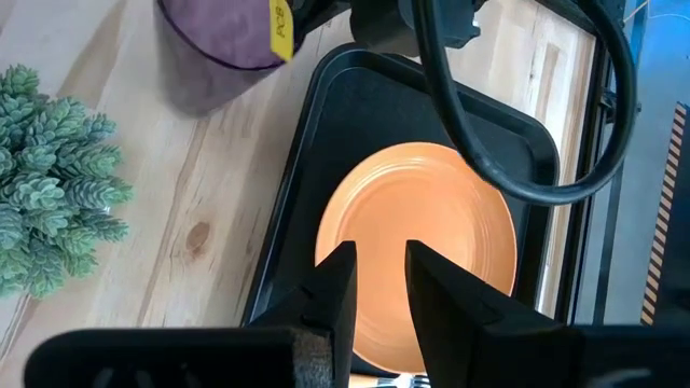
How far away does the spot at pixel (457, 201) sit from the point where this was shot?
Approx. 16.8 inches.
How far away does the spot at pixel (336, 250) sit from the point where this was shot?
Approx. 3.7 inches.
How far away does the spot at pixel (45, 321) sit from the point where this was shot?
Approx. 11.5 inches.
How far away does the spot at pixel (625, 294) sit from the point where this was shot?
Approx. 68.4 inches.
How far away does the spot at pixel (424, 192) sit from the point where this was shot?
Approx. 16.4 inches.
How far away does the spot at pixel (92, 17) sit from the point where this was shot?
Approx. 12.5 inches.
